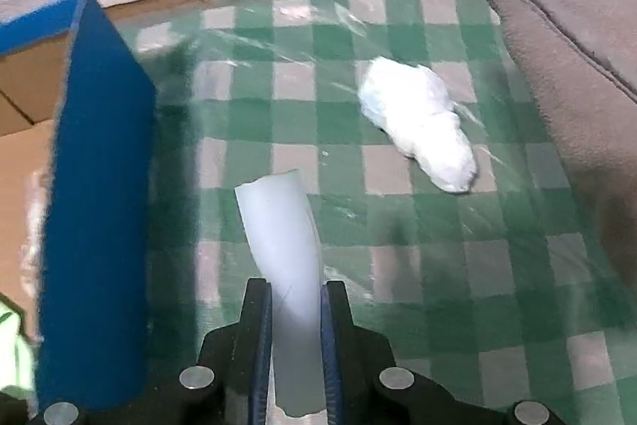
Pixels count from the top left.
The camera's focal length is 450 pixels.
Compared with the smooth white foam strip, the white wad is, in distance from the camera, farther.
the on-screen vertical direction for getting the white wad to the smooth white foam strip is down
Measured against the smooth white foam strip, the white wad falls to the right in the image.
